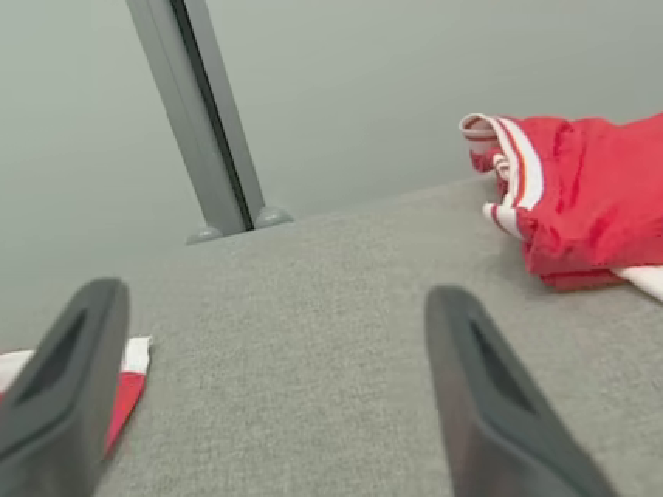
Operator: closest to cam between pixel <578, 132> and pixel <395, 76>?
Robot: pixel <578, 132>
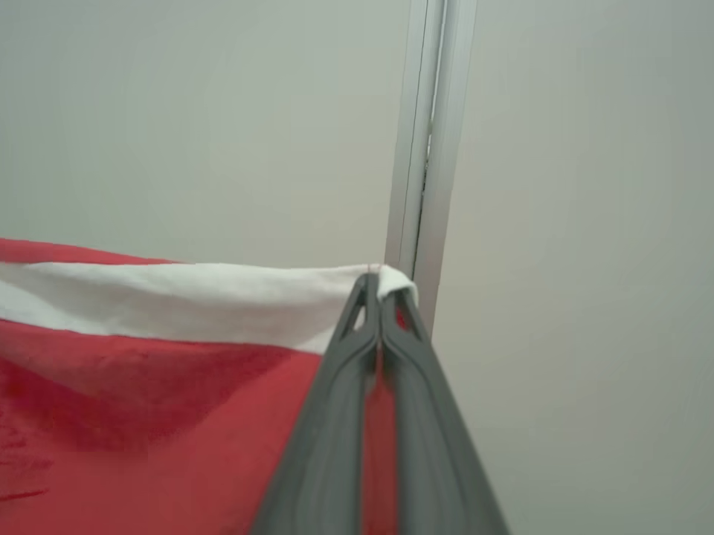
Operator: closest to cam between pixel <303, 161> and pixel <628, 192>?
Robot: pixel <628, 192>
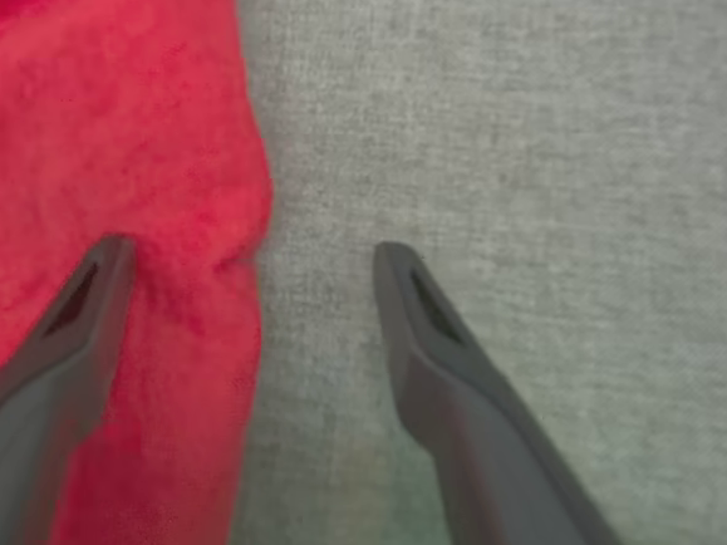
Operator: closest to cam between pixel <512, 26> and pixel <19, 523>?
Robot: pixel <19, 523>
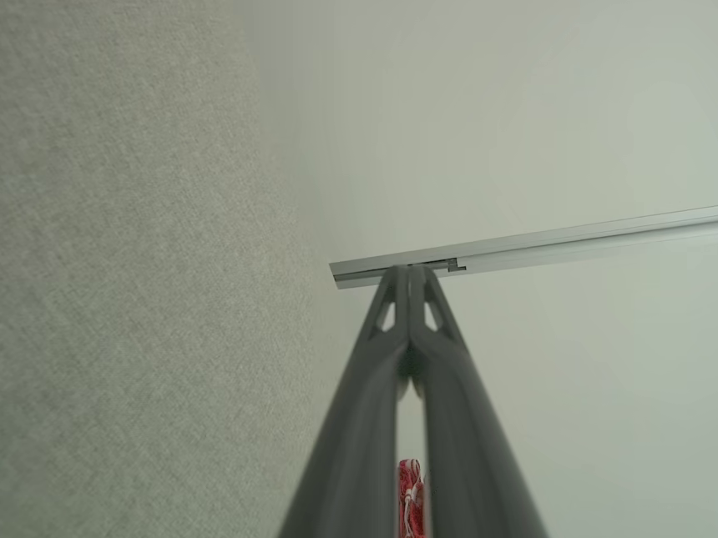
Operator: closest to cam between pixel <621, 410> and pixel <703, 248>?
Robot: pixel <703, 248>
